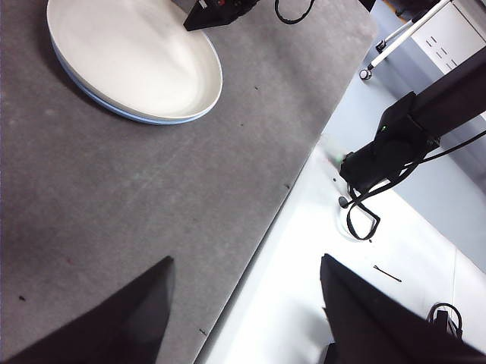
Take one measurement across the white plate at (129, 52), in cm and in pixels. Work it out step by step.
Actual size ≈ 19.6 cm
Opposite edges: (61, 61), (219, 61)
Size in the image = 219 - 61 = 158 px
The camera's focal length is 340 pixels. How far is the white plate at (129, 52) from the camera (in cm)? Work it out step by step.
Distance = focal length × actual size / size in the image = 340 × 19.6 / 158 = 42.2 cm
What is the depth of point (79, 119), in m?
0.355
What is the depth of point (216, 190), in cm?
41.0
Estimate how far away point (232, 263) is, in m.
0.383
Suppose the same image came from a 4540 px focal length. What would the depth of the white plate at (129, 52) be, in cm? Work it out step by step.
Distance = focal length × actual size / size in the image = 4540 × 19.6 / 158 = 563.2 cm
